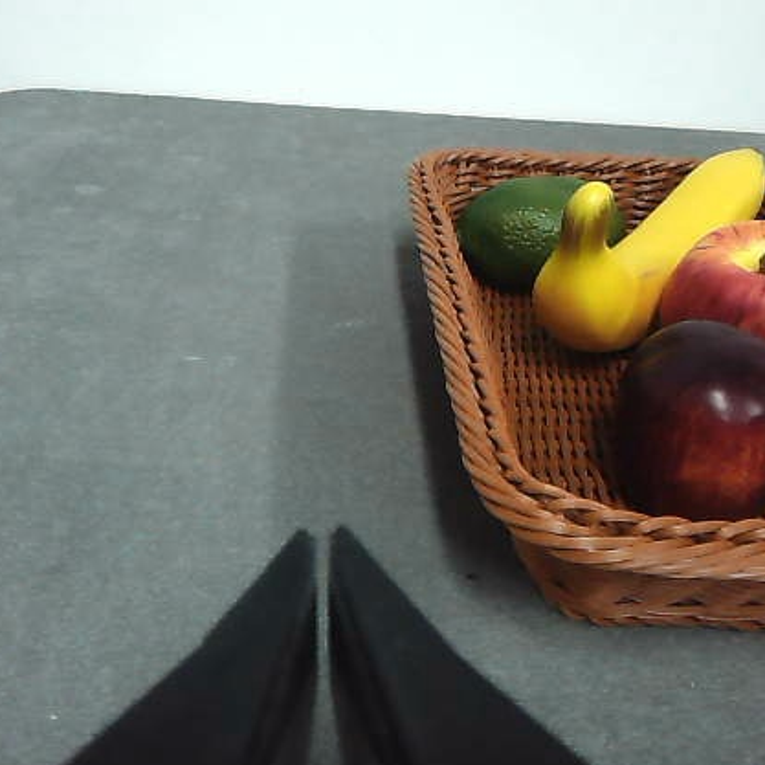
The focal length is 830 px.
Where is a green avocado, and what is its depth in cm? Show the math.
Position in the image: (520, 226)
Endpoints: (483, 280), (534, 176)
Size in pixels = √((534 − 483)² + (280 − 176)²) = 116 px
Real size ≈ 5.6 cm
Distance = focal length × real size ÷ size in pixels = 830 × 5.6 ÷ 116 = 40.1 cm
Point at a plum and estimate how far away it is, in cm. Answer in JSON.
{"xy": [707, 419], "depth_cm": 25.5}
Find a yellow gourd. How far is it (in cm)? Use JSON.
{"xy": [593, 277], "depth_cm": 31.6}
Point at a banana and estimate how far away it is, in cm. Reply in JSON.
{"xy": [696, 204], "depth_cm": 38.5}
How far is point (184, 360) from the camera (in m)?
0.370
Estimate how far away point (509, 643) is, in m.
0.252
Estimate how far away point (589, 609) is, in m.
0.247
